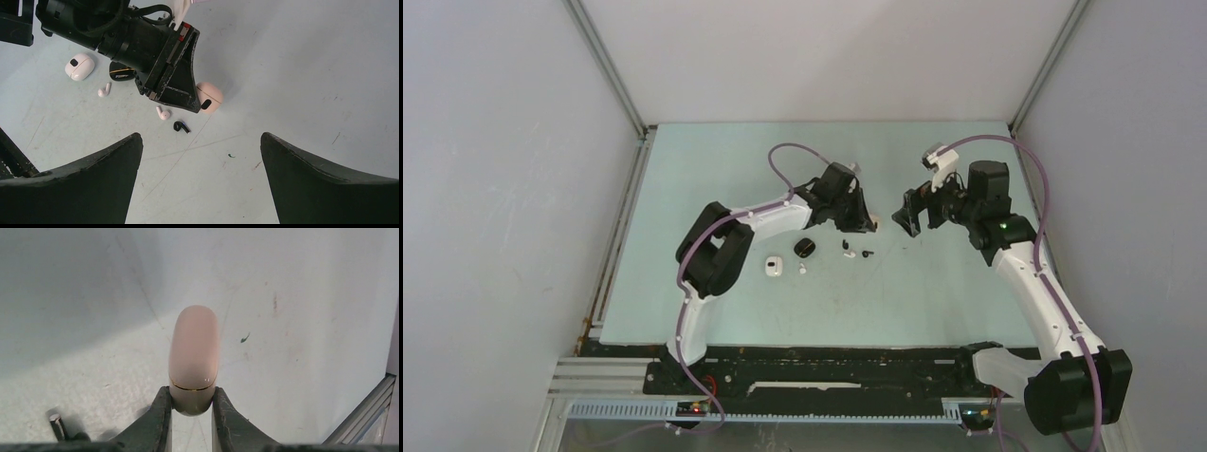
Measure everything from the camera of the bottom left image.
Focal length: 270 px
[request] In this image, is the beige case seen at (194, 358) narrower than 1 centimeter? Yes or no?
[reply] No.
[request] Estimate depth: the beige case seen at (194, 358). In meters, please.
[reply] 0.115
